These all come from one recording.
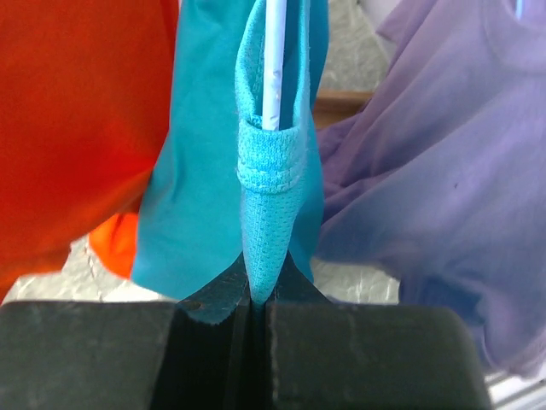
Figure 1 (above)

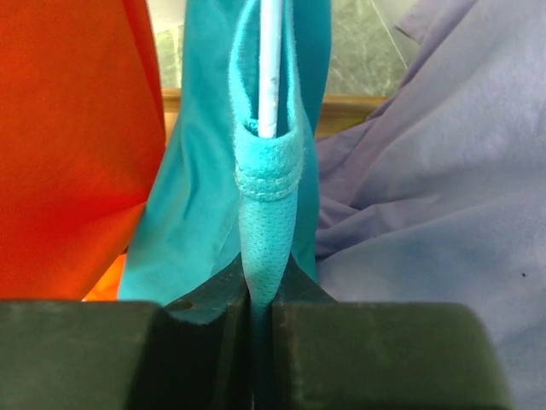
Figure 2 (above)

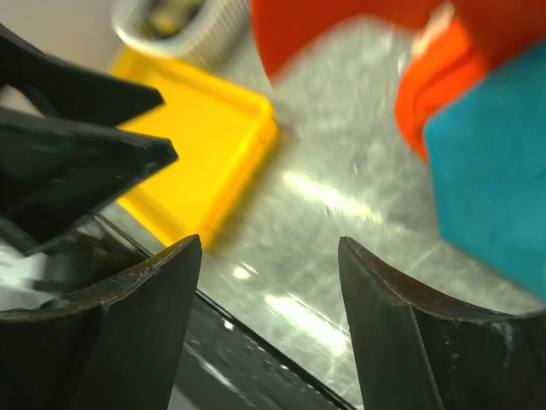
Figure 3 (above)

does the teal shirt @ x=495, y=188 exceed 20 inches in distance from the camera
no
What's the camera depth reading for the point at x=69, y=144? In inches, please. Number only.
5.8
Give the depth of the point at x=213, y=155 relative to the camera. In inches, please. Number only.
21.8
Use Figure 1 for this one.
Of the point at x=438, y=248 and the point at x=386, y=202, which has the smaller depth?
point at x=438, y=248
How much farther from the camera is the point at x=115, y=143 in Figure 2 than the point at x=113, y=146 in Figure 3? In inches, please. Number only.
5.0
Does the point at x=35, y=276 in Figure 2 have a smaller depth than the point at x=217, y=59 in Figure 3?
yes
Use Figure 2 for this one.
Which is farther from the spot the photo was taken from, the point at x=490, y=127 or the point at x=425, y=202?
point at x=425, y=202
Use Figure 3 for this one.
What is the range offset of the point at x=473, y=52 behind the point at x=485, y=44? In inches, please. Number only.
2.1
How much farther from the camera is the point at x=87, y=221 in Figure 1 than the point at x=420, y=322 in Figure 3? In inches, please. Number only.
11.0
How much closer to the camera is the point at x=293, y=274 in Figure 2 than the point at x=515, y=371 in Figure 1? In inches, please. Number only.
1.3
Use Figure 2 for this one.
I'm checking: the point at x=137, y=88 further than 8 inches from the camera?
yes
